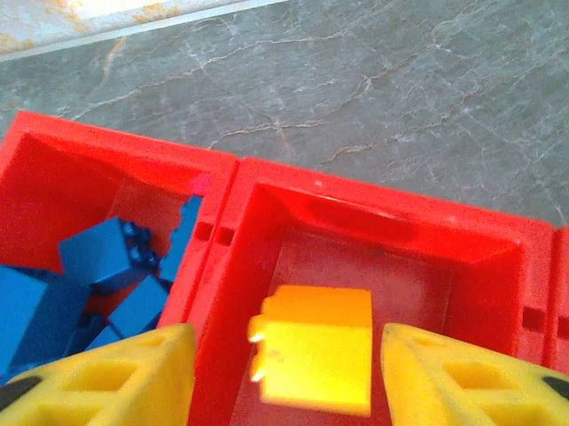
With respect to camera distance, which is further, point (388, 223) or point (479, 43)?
point (479, 43)

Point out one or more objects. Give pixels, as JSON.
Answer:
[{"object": "blurred yellow lego", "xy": [315, 351]}]

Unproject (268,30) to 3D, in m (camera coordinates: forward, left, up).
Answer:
(0.262, 0.015, 0.136)

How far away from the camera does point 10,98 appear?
0.927 feet

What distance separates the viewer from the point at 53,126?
0.166 metres

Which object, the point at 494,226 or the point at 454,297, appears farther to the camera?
the point at 454,297

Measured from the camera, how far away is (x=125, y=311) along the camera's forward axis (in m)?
0.181

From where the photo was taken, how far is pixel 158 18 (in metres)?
0.297

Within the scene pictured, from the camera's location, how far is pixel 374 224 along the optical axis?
148 mm

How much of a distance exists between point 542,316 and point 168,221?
0.198m

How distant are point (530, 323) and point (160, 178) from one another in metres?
0.173

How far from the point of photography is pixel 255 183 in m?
0.141

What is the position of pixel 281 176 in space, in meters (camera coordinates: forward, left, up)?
(0.140, 0.003, 0.014)

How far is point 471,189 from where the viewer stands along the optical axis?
0.206 m

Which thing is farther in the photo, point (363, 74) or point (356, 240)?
point (363, 74)

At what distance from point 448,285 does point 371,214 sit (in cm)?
8.6

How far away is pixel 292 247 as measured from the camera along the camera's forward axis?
208mm

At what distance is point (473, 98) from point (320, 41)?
0.370 feet
